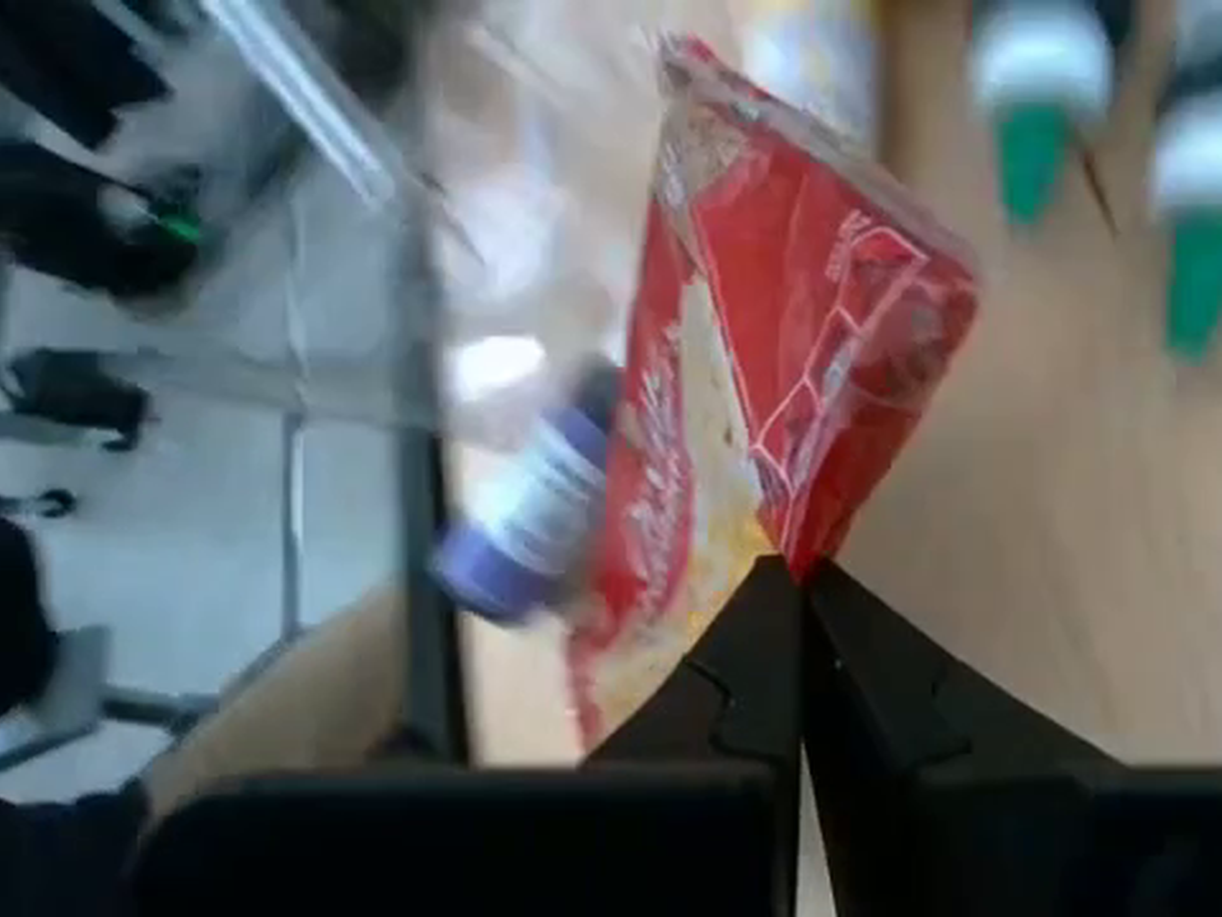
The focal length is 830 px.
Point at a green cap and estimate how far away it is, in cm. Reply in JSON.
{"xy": [1213, 258], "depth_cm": 14.7}
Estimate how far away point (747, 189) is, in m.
0.114
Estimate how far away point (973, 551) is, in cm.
18.0
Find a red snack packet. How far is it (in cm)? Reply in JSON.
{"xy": [805, 306], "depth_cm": 10.2}
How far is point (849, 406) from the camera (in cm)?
9.6
